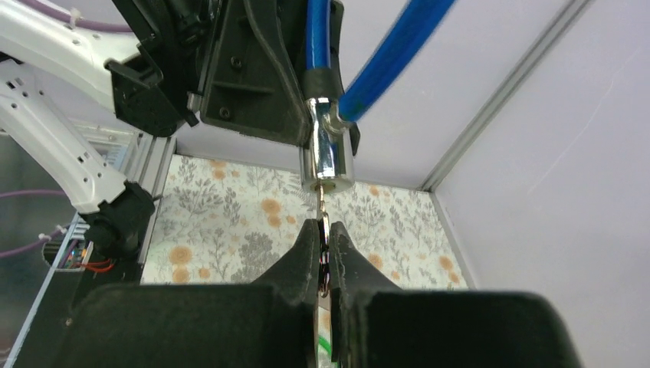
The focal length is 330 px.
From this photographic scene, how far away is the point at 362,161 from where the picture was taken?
93.0cm

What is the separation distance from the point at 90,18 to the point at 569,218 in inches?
37.13

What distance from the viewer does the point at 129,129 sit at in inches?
29.69

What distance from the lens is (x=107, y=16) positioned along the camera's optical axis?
56.9 centimetres

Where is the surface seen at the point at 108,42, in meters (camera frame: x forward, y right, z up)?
(0.305, -0.204, 0.135)

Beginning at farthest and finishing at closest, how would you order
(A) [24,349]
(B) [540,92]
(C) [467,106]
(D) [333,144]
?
(C) [467,106]
(B) [540,92]
(A) [24,349]
(D) [333,144]

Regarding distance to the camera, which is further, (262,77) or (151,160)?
(151,160)

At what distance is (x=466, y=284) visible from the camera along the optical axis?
2.629 feet

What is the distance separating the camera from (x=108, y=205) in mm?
463

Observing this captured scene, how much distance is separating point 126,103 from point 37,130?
0.634ft

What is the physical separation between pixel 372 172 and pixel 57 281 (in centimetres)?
74.3

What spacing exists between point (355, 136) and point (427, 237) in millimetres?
756

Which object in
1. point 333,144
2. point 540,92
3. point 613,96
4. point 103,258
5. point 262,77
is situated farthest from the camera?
point 540,92

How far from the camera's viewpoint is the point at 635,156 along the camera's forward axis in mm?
543

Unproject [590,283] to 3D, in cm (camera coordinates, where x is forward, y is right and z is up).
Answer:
(57.9, 46.4, -16.9)

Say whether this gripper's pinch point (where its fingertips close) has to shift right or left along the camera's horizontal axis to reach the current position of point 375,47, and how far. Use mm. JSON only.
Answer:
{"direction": "right", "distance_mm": 100}

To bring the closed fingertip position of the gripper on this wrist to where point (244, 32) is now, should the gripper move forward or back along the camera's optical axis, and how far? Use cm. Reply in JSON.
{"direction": "forward", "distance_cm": 4.0}

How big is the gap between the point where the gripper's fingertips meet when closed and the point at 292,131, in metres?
0.048

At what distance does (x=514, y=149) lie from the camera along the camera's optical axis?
2.495 ft

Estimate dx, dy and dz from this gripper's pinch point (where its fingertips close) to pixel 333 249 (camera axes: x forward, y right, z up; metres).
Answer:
(-0.043, 0.003, -0.002)

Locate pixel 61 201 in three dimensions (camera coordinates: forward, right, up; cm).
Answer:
(59.1, -48.1, -2.4)

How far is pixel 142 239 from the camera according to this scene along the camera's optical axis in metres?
0.593

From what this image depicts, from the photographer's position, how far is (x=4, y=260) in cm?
50.2

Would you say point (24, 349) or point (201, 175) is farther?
point (201, 175)

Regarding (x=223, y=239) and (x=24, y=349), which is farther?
(x=223, y=239)

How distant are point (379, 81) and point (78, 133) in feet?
1.567

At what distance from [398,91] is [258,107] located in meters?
0.652
